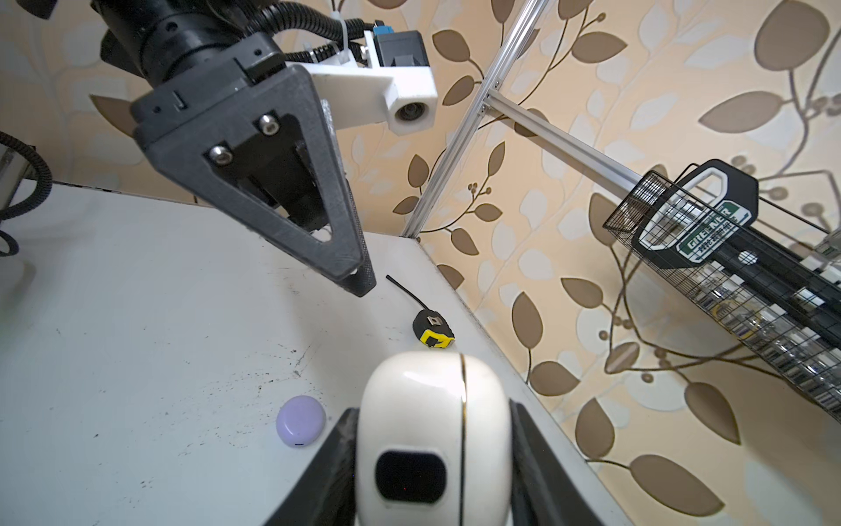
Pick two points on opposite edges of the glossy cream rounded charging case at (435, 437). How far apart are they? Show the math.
Physical size ≈ 4.3 cm
Edges: (356, 437), (512, 437)
Apparent size = 512 - 356 = 156 px
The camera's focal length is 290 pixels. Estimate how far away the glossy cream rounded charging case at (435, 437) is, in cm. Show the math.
Distance from the camera = focal length * physical size / apparent size = 290 * 4.3 / 156 = 8.0 cm
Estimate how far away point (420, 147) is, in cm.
77.9
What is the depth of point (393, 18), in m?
0.56
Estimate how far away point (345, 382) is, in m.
0.41
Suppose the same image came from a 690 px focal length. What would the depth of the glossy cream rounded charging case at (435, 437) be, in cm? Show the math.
Distance from the camera = focal length * physical size / apparent size = 690 * 4.3 / 156 = 19.0 cm
